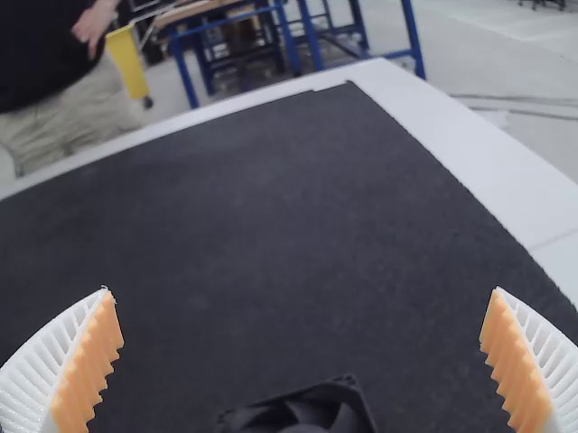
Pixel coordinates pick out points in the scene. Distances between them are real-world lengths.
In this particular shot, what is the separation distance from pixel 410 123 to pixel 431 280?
14.35 inches

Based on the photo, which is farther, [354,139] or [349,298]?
[354,139]

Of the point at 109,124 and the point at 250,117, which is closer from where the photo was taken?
the point at 250,117

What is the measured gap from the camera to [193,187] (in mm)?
693

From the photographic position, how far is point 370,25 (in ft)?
17.257

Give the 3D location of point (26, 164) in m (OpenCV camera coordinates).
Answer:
(-0.708, -0.166, 1.119)

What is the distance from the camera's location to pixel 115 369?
0.397 m

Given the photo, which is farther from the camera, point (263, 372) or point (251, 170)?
point (251, 170)

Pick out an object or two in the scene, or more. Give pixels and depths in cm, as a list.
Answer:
- table [470,153]: 57.6 cm
- cooling fan [298,416]: 28.4 cm

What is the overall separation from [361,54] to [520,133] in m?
1.639

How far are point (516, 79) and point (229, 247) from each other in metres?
3.213

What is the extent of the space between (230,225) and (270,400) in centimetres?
29.3

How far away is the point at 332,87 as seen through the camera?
3.114ft

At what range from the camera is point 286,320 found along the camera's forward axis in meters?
0.405

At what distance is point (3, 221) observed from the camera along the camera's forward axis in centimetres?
83.3

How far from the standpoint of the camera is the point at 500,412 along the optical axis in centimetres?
27.0

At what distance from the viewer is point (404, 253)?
0.443 m

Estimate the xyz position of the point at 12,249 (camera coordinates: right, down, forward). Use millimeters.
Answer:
(-469, 36, 696)
